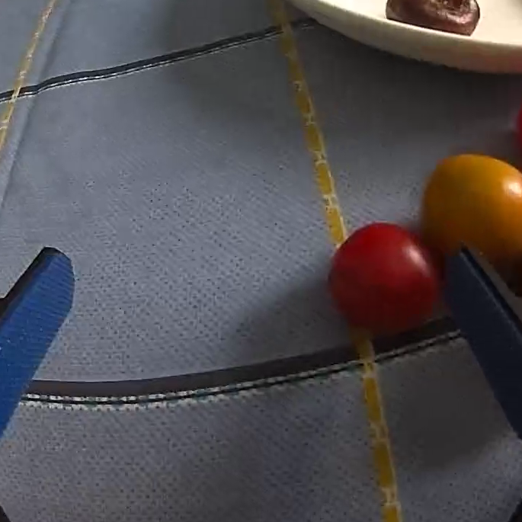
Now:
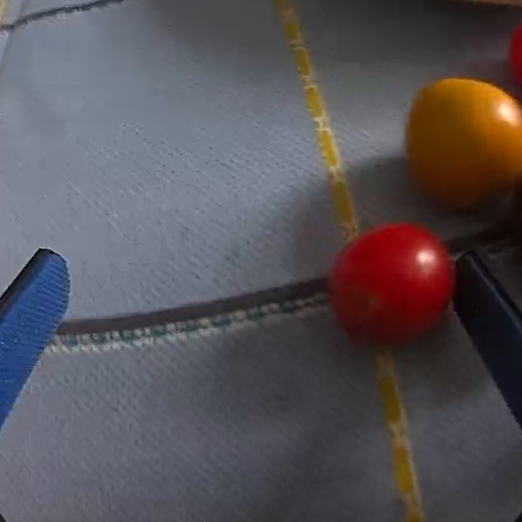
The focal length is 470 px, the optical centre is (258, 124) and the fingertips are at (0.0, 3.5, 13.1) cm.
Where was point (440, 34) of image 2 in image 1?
[450, 106]
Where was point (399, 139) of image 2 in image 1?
[407, 215]
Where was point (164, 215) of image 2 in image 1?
[178, 285]
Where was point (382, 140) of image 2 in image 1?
[390, 216]
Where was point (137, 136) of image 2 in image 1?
[154, 207]
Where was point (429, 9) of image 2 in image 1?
[440, 79]
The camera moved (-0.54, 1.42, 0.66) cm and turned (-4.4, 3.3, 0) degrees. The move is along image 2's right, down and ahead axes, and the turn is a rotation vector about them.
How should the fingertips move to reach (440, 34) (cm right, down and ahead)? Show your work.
Same point in image 1: (450, 106)
Lens distortion: too large to triangulate
Depth ≈ 18.4 cm
Right of the camera ≈ 7.6 cm
Down from the camera ≈ -3.8 cm
Offset = (right, down, depth) − fingertips = (7.6, -3.8, 18.4) − (0.0, 3.5, 13.1) = (7.6, -7.3, 5.3) cm
Between the fingers? no
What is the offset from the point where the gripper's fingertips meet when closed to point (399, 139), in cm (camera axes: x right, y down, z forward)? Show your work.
Same point in image 1: (407, 215)
Lens distortion: too large to triangulate
Depth ≈ 15.3 cm
Right of the camera = (x − centre x) × depth / focal length = (399 − 258) × 15.3 / 470 = 4.6 cm
Down from the camera = (y − centre y) × depth / focal length = (139 − 124) × 15.3 / 470 = 0.5 cm
Offset = (right, down, depth) − fingertips = (4.6, 0.5, 15.3) − (0.0, 3.5, 13.1) = (4.6, -3.0, 2.2) cm
Between the fingers? no
